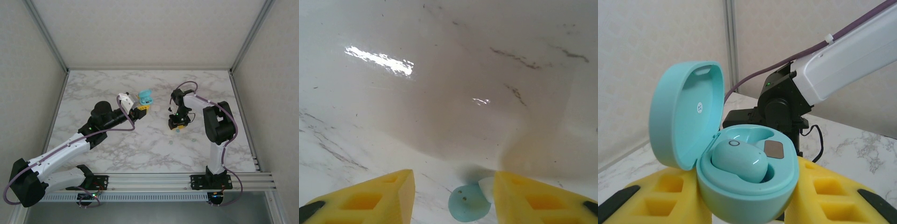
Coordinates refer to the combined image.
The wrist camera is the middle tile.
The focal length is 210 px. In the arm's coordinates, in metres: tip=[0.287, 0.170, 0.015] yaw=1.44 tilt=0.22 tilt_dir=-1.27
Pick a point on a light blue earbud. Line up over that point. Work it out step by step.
Light blue earbud: pixel (466, 205)
Going straight down, the gripper lands at: (457, 164)
Offset right in the image ≈ 0.007 m
Offset up in the image ≈ -0.011 m
Image right, in the arm's axes = (cos(yaw), sin(yaw)) = (cos(1.44), sin(1.44)) = (0.130, 0.991)
Image up, in the arm's axes = (-sin(yaw), cos(yaw)) = (-0.991, 0.130)
Move = offset right · image right + offset up · image up = 0.007 · (0.130, 0.991) + (-0.011) · (-0.991, 0.130) = (0.012, 0.006) m
Goal = tip + move = (0.287, 0.170) + (0.012, 0.006) = (0.299, 0.176) m
Length of the move = √(0.012² + 0.006²) = 0.013 m
Lined up to begin with (within 0.02 m)? 0.013 < 0.02, so yes
